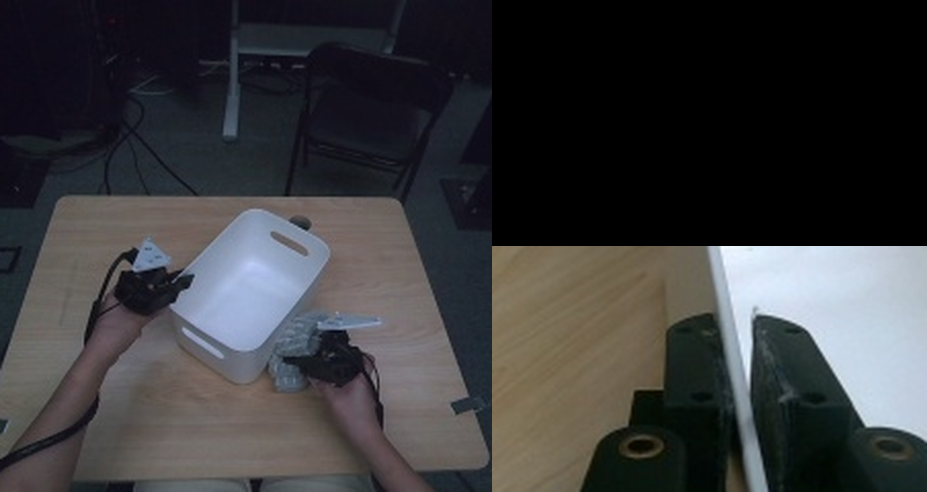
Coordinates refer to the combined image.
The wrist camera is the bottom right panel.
Q: how about point <771, 284>, is it farther than 10 centimeters from the camera
Answer yes or no.
A: yes
Q: Camera-to-point <512, 428> range, in centimetres? Digits only.
A: 23.7
Q: For this image, determine the depth of point <883, 371>. Measure in centimetres. Digits only.
A: 25.9
Q: Which has more distance from the camera: point <843, 408> or point <600, 349>?
A: point <600, 349>
Q: Determine whether point <704, 446> is positioned at a distance of less than 3.4 centimeters from the camera. Answer yes or no.
A: no
Q: Could you estimate how far point <769, 279> is from the camera, in centimetres? Digits only.
A: 28.9
Q: How far is point <600, 349> to point <843, 408>, in centimetres? Digits only.
A: 20.2
